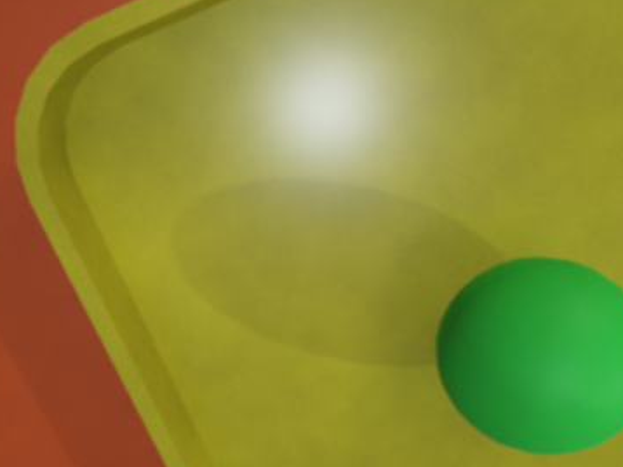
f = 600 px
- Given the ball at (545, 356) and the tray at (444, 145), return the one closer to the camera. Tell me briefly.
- The ball, it seems.
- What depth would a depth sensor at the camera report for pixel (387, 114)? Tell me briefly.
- Looks like 19.0 cm.
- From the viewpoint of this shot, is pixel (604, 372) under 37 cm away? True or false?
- true
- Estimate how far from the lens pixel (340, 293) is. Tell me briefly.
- I'd say 20.4 cm.
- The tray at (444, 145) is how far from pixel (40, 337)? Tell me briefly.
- The distance is about 15.0 cm.
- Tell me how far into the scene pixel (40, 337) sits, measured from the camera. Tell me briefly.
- Somewhere near 20.3 cm.
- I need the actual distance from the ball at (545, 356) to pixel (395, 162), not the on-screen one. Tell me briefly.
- The distance is about 7.2 cm.
